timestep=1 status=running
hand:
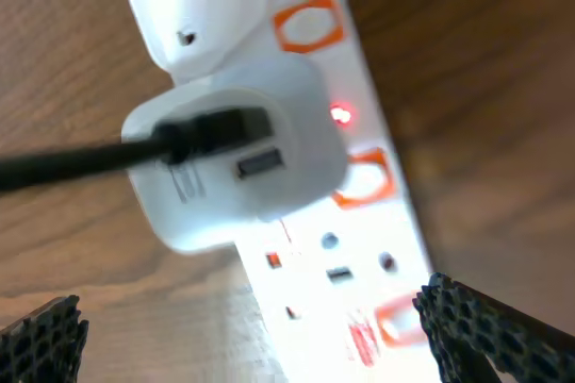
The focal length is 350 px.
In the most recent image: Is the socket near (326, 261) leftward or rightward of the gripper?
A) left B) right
B
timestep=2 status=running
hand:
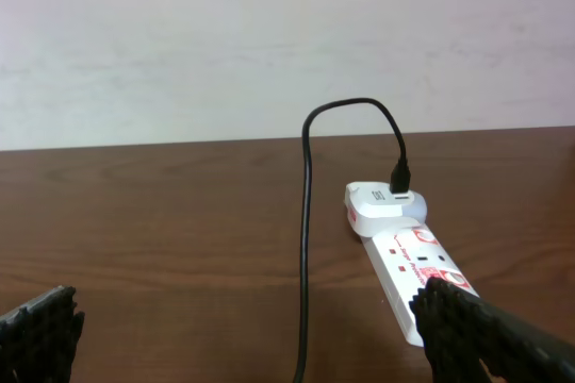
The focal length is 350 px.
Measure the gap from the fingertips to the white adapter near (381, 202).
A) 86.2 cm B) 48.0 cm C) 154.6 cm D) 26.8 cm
D
